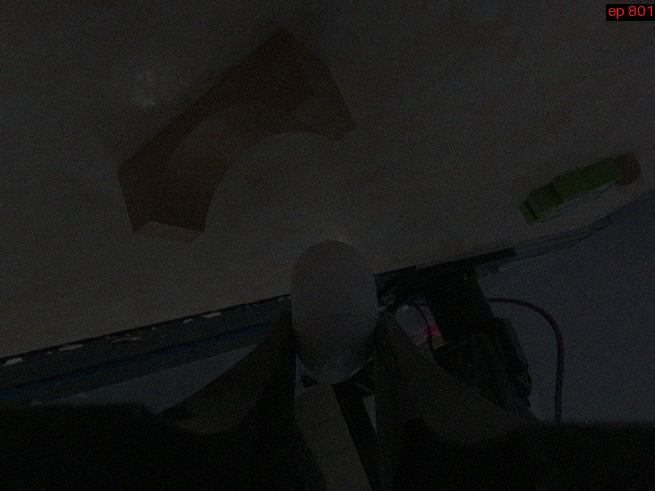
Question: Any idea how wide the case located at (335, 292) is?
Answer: 0.024 meters

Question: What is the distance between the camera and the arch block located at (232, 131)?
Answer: 0.150 meters

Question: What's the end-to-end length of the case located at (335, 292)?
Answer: 0.040 meters

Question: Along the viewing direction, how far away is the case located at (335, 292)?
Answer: 0.128 meters

